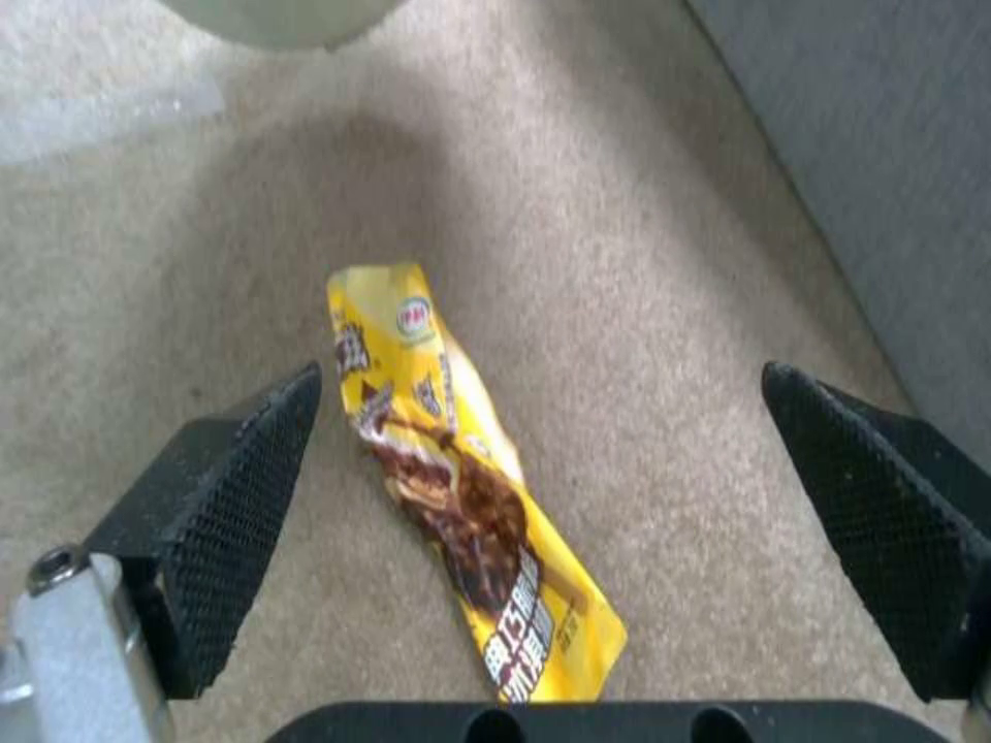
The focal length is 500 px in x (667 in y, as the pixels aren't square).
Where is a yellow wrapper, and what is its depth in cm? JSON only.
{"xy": [548, 633], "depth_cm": 22.1}
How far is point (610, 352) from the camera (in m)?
0.332
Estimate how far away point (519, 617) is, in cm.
23.1
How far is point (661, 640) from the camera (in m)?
0.259
